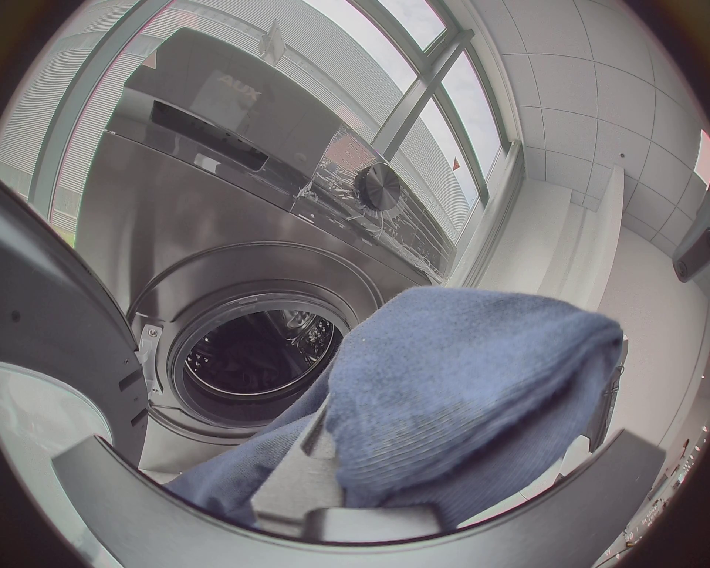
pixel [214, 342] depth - 449 mm.
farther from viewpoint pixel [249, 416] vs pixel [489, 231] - Pixel [489, 231].
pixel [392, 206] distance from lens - 230 mm.
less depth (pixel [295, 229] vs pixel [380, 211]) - Pixel [295, 229].
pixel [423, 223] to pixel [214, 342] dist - 587 mm.
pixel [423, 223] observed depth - 302 mm.
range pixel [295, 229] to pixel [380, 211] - 109 mm.
